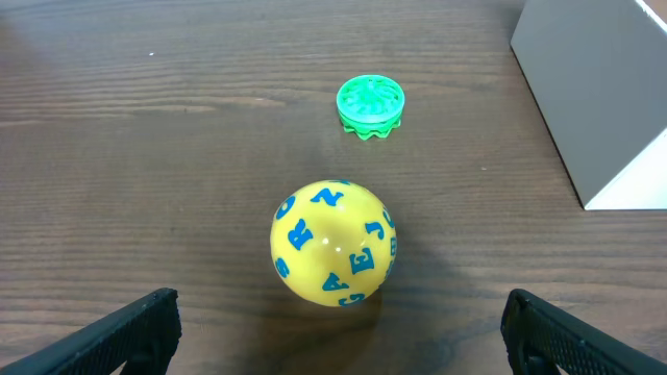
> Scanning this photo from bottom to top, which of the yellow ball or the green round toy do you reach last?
the green round toy
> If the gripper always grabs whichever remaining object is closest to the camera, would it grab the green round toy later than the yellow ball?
yes
